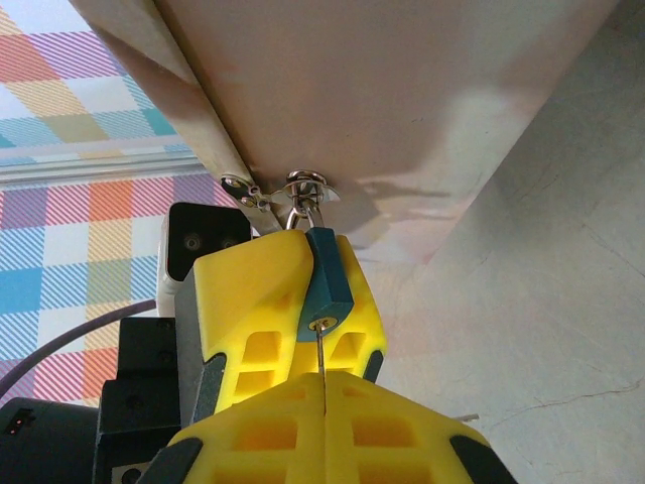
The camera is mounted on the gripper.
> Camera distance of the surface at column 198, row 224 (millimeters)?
roughly 190 mm
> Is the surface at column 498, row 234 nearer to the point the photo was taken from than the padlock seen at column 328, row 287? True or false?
false
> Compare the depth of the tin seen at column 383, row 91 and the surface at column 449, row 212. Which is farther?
the surface at column 449, row 212
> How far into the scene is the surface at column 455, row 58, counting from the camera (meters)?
roughly 0.073 m
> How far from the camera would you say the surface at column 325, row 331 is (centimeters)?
roughly 11.1 cm
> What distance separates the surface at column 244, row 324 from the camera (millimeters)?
roughly 101 mm
